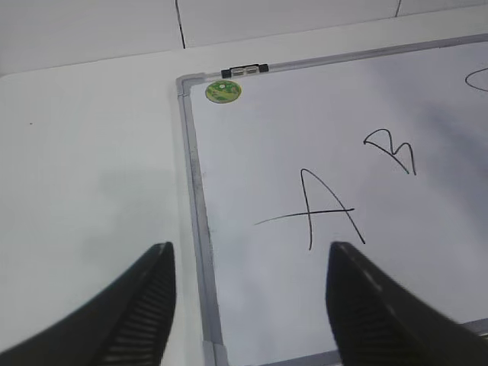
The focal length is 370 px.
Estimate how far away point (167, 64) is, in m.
0.630
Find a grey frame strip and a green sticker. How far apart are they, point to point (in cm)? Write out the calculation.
Grey frame strip: pixel (214, 348), depth: about 33.6 cm
Green sticker: pixel (221, 91), depth: about 56.8 cm
Gap across the image: about 27.8 cm
Depth gap = 56.8 - 33.6 = 23.2 cm
Total distance = sqrt(gap across the image^2 + depth gap^2) = sqrt(27.8^2 + 23.2^2) = 36.2 cm
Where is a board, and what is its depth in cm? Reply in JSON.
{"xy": [360, 149], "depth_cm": 48.3}
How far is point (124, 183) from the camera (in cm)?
47.0
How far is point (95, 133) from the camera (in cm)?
53.0
